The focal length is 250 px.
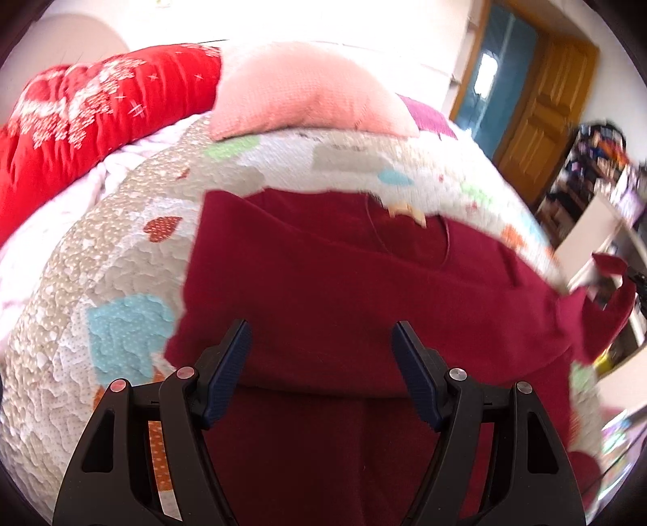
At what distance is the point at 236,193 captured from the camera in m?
0.272

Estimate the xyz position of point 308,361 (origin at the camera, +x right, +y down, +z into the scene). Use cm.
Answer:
(-0.7, 5.7, 14.1)

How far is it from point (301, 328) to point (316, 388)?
4.1 cm

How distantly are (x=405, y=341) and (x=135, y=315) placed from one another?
194 mm

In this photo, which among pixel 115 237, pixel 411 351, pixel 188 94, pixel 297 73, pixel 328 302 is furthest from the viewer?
pixel 188 94

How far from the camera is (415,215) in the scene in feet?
0.896

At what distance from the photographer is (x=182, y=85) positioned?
1.188 ft

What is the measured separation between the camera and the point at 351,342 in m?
0.156

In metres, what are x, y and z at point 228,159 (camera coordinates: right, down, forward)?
(-0.131, -0.152, 0.317)

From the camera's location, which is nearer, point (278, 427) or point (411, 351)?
point (411, 351)

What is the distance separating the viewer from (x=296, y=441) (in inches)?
4.43

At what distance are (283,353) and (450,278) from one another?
174 mm

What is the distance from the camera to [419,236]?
253mm

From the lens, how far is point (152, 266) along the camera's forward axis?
0.190 meters

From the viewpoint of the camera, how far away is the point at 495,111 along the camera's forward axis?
202.0 cm

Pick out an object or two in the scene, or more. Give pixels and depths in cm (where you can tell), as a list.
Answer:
- dark red small garment (324,283): 18.3 cm
- red printed blanket (81,121)
- wooden door (538,121)
- pink pillow (299,93): 33.8 cm

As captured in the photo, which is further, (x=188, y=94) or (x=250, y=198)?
(x=188, y=94)

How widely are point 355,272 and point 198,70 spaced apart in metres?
0.565
